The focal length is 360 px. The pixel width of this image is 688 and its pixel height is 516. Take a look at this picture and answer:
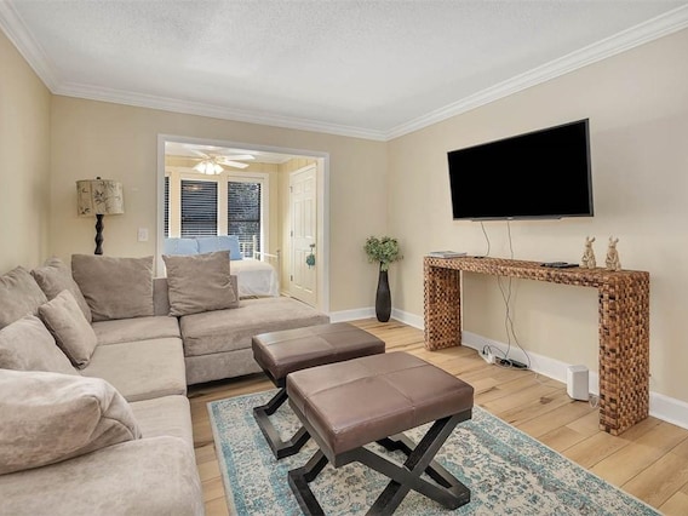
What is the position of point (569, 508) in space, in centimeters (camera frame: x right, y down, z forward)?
(96, 107, 159)

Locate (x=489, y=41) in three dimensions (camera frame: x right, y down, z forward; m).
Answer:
(1.00, -1.49, 2.54)

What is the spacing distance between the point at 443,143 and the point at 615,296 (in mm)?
2358

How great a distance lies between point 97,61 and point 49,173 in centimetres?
111

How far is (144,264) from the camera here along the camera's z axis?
9.53 feet

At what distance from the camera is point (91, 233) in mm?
3295

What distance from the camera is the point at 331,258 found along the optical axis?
179 inches

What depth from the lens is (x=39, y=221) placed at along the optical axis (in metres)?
2.88

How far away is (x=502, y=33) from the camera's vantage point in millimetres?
2442

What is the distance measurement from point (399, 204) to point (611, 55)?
8.13ft

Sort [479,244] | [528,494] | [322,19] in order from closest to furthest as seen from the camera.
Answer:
1. [528,494]
2. [322,19]
3. [479,244]

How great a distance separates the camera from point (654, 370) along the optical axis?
7.97ft

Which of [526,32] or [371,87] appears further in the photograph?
[371,87]

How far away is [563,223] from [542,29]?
4.52 ft

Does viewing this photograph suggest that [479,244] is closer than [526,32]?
No

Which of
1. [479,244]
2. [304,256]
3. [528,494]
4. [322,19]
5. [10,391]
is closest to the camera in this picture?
[10,391]

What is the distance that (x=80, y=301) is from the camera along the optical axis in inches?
96.8

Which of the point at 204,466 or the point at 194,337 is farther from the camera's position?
the point at 194,337

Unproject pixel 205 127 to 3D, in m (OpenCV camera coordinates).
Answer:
(-1.46, -1.37, 3.72)

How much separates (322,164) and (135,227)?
2221mm

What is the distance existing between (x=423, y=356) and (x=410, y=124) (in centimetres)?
269

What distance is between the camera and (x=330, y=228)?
4520mm

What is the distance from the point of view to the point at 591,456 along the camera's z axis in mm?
1976
